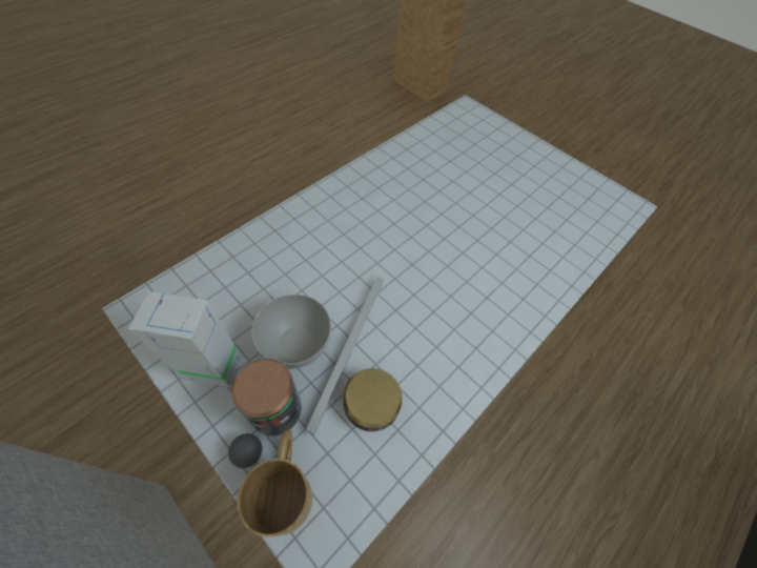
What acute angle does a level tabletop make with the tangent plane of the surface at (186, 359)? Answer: 90 deg
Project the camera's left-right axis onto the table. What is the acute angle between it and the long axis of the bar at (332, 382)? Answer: 69 deg
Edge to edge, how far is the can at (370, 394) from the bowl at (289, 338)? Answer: 0.055 meters
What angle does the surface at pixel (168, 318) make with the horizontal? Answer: 0 deg
